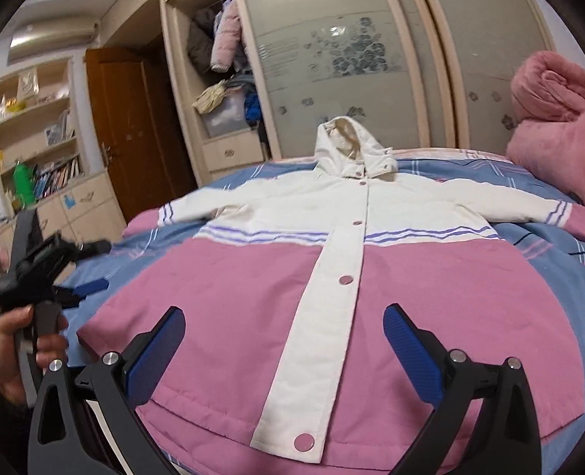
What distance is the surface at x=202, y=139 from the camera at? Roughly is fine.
Maybe 1.4 meters.
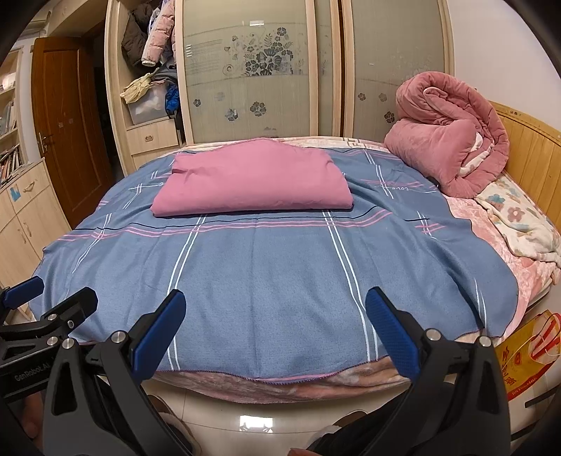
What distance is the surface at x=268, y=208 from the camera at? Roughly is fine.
Maybe 0.5 meters.
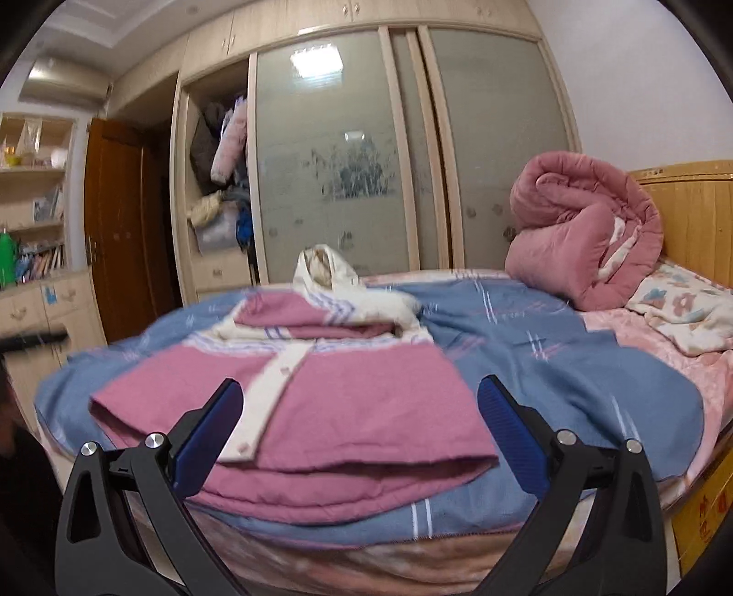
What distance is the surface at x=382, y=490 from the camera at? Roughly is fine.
Maybe 0.2 meters.
